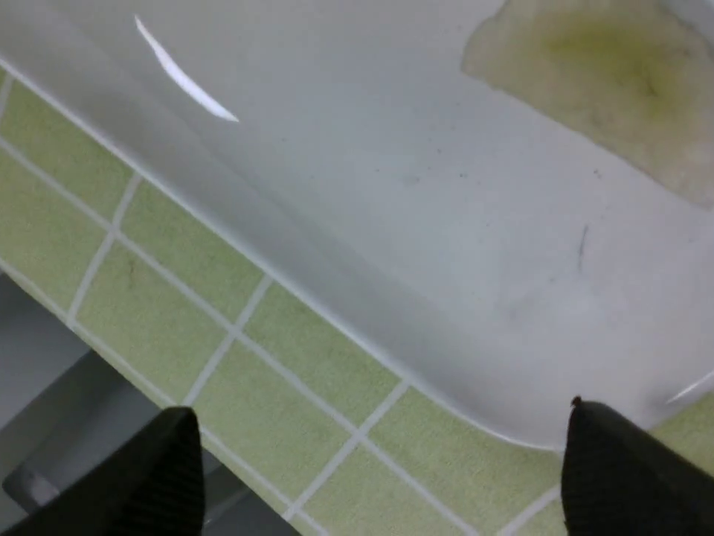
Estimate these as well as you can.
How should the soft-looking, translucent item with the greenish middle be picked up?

Grip it gently from its sides with light pressure so it doesn't squash or tear.

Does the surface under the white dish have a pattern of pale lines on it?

Yes, it does.

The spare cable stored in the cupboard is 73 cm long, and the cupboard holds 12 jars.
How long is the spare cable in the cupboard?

The spare cable is 73 cm long.

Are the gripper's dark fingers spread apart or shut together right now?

The gripper is open, with its two dark fingers well apart.

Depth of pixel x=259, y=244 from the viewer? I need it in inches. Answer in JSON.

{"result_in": 6.5}

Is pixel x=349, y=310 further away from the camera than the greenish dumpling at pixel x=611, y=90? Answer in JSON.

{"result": true}

